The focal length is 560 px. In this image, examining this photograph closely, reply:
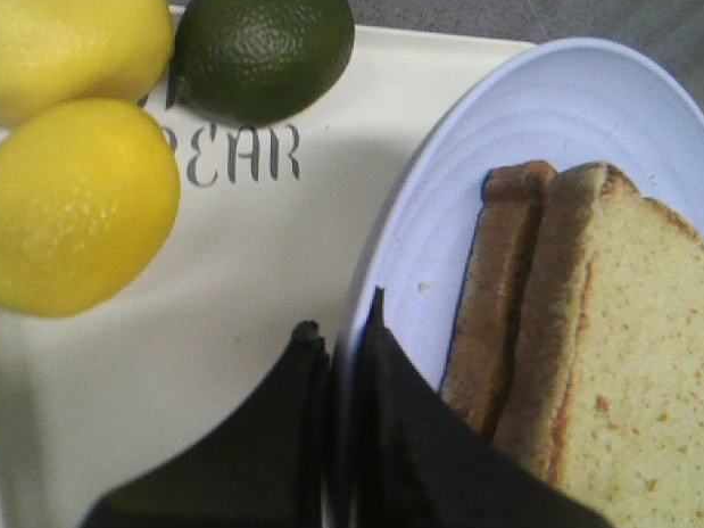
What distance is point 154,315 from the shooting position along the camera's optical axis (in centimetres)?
21.7

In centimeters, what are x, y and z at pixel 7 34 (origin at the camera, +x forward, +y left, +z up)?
(17.1, 10.7, 7.1)

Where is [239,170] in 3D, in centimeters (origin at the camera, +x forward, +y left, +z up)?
(25.8, 5.2, 4.4)

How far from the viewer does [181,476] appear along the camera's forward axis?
0.065 metres

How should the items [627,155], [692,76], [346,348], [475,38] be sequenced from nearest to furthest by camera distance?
[346,348] < [627,155] < [475,38] < [692,76]

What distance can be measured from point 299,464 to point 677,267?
167mm

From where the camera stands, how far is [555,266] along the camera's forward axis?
167mm

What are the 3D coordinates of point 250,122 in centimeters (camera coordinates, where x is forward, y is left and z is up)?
(24.6, 4.5, 6.3)

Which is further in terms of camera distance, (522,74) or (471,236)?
(471,236)

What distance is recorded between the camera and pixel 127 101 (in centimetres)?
19.2

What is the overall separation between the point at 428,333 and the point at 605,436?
0.189 feet

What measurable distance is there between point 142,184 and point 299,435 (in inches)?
5.07

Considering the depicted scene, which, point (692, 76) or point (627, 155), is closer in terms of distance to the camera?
point (627, 155)

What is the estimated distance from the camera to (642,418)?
0.168m

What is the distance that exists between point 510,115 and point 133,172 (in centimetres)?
12.6

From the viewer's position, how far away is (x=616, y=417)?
0.162 meters

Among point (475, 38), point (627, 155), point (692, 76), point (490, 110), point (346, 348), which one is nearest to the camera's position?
point (346, 348)

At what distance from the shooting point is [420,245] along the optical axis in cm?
18.2

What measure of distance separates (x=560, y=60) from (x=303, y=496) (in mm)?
160

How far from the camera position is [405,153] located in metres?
0.315

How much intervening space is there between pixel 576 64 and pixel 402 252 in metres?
0.084

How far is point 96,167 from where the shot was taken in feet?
0.562
